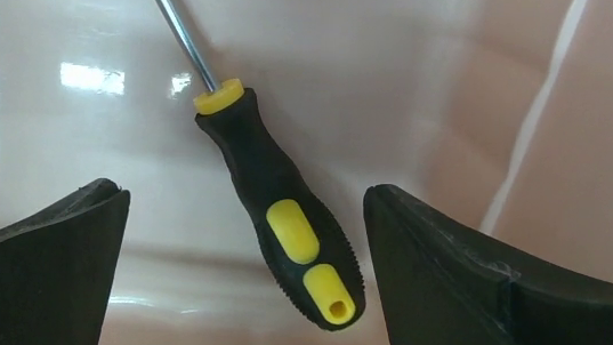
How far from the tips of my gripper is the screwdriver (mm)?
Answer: 36 mm
